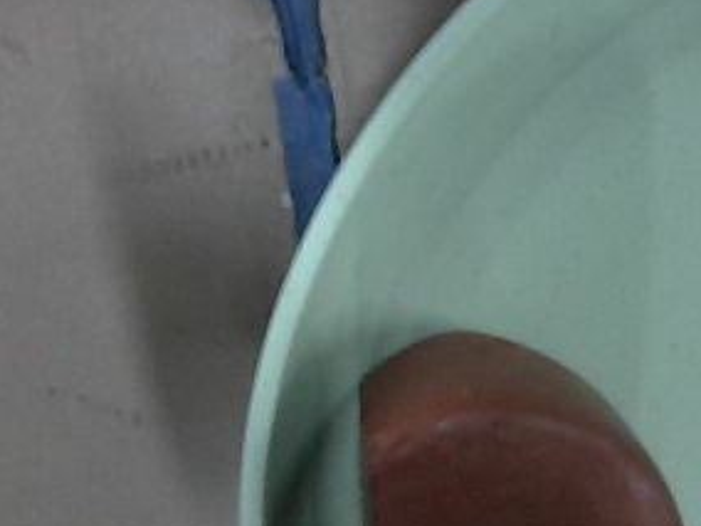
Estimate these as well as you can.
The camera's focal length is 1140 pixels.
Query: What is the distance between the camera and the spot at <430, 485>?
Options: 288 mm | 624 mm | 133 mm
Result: 133 mm
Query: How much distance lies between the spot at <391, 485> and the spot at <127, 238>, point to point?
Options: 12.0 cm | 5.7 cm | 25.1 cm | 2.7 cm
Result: 5.7 cm
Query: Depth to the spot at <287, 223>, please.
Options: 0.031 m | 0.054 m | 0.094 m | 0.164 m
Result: 0.164 m
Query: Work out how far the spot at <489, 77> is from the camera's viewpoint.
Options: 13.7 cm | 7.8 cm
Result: 13.7 cm
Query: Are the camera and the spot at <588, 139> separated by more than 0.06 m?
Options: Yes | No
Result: Yes
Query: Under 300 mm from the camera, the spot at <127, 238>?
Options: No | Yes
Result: Yes
